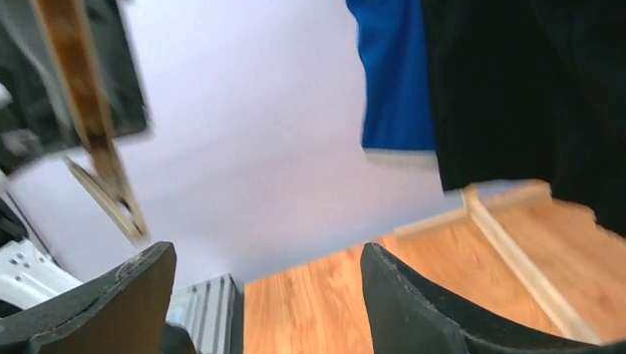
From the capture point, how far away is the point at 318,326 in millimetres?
626

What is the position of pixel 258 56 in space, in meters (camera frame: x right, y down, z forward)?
(-0.087, -0.191, 0.685)

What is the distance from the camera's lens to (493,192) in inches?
30.89

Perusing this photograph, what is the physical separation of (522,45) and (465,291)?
15.86 inches

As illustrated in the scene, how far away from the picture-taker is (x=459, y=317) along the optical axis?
83mm

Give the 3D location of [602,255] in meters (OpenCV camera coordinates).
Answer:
(0.381, 0.105, 0.582)

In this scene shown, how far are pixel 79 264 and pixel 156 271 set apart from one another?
0.790 metres

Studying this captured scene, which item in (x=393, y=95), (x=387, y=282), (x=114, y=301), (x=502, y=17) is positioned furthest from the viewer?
(x=393, y=95)

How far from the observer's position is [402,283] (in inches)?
4.08

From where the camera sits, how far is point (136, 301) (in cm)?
10.3

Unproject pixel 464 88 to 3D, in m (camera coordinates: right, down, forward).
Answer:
(0.107, -0.063, 0.315)

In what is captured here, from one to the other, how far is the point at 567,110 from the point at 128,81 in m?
0.272

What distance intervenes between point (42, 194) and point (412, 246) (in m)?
0.653

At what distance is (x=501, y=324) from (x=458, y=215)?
0.690 meters

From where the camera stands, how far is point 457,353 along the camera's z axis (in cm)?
6.7

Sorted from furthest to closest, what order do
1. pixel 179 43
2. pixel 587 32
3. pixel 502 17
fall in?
1. pixel 179 43
2. pixel 502 17
3. pixel 587 32

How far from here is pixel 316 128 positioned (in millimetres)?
738

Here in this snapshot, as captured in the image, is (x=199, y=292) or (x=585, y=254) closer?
(x=585, y=254)

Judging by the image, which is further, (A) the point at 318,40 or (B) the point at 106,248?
(B) the point at 106,248

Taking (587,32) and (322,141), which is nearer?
(587,32)

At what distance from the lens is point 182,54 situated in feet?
2.195

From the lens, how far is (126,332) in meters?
0.096

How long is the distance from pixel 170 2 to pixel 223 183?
0.993ft
